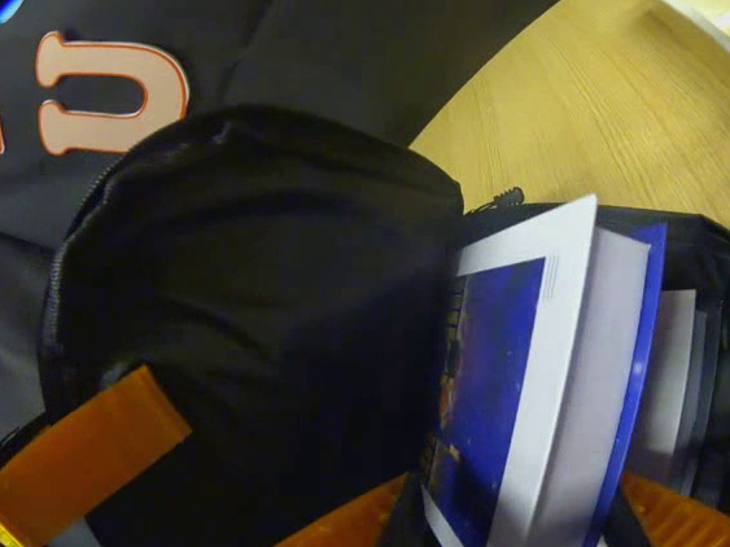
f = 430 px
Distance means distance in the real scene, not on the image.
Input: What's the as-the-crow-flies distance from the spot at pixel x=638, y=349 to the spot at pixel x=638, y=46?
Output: Approximately 33.1 cm
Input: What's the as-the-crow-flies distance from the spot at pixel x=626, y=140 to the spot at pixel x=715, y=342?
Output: Approximately 19.1 cm
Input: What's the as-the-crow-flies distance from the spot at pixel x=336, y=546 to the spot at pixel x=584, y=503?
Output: Approximately 7.0 cm
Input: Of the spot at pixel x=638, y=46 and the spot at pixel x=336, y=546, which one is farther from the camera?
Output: The spot at pixel x=638, y=46
